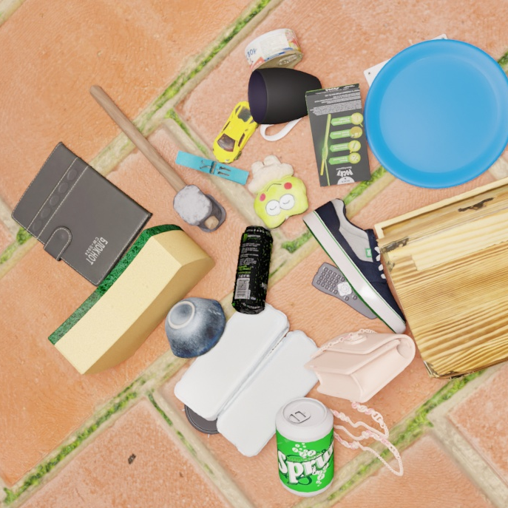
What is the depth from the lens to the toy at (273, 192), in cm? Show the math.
Edges: (257, 161), (288, 218)
Actual span across the view ~ 10.5 cm
Span in the image = sqrt((288 - 257)**2 + (218 - 161)**2) = 65 px
Focal length ~ 680 px
Distance = focal length * actual span / span in the image = 680 * 10.5 / 65 = 109.8 cm
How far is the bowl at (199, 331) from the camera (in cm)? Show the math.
Edges: (195, 297), (195, 357)
Actual span across the view ~ 9.7 cm
Span in the image = 357 - 297 = 60 px
Distance = focal length * actual span / span in the image = 680 * 9.7 / 60 = 109.9 cm
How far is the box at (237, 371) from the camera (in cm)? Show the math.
Edges: (285, 315), (198, 416)
Actual span across the view ~ 20.9 cm
Span in the image = sqrt((285 - 198)**2 + (416 - 315)**2) = 133 px
Distance = focal length * actual span / span in the image = 680 * 20.9 / 133 = 106.9 cm
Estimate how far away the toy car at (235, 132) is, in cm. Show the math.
Edges: (248, 103), (215, 157)
Actual span across the view ~ 10.4 cm
Span in the image = sqrt((248 - 215)**2 + (157 - 103)**2) = 63 px
Distance = focal length * actual span / span in the image = 680 * 10.4 / 63 = 112.3 cm
